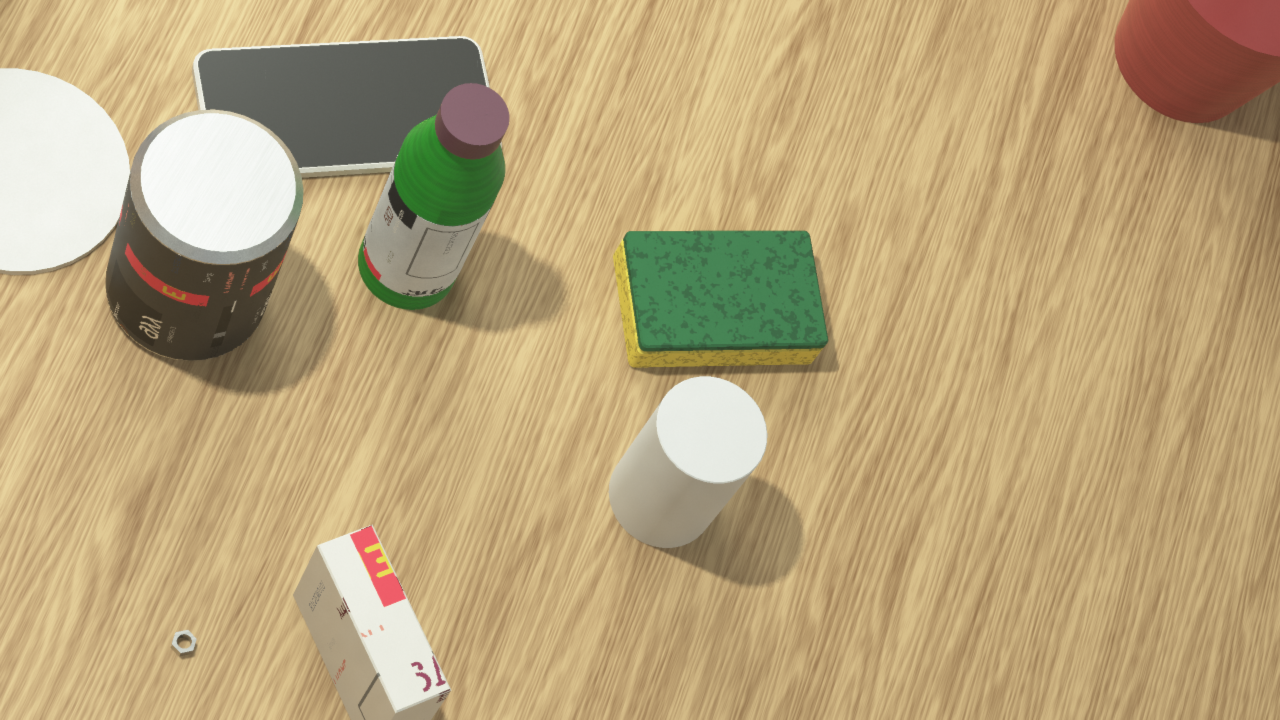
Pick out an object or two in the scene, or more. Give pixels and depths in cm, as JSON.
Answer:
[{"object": "sponge", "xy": [719, 298], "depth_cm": 136.9}, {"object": "phone", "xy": [338, 94], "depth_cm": 137.9}]

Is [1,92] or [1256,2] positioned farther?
[1256,2]

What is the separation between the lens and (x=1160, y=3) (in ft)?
4.759

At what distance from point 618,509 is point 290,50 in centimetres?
27.3

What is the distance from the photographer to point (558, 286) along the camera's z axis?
1.378 m

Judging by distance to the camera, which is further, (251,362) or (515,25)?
(515,25)

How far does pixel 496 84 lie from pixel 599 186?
7.2cm

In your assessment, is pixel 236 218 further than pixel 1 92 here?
No

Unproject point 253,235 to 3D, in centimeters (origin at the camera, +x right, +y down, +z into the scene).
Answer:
(-16.4, -5.3, 122.3)

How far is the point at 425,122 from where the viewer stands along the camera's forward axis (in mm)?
1260

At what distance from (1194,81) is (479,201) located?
417 millimetres

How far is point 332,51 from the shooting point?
54.63 inches

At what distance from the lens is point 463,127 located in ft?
4.024

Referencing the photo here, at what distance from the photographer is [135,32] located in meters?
1.372

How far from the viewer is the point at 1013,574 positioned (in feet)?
4.531

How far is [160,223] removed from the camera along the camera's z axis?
1.213 meters

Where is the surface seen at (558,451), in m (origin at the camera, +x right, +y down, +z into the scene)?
(-0.038, 0.043, 1.343)

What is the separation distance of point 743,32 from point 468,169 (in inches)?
10.58
